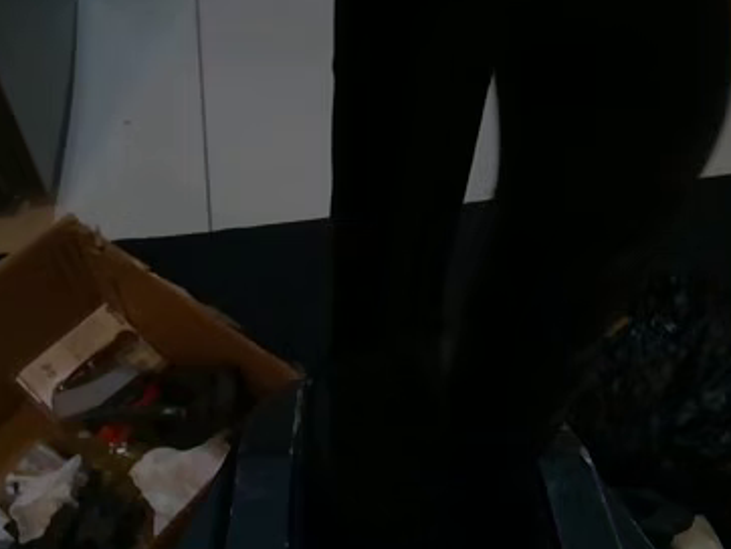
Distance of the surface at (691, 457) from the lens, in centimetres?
76.2 centimetres
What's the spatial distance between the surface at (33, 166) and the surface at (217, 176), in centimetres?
24.2 centimetres
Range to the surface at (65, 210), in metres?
1.076 metres
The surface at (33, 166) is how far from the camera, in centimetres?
99.8 centimetres
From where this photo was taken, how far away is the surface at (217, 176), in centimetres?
112.0 centimetres
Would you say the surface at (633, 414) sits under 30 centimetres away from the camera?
No
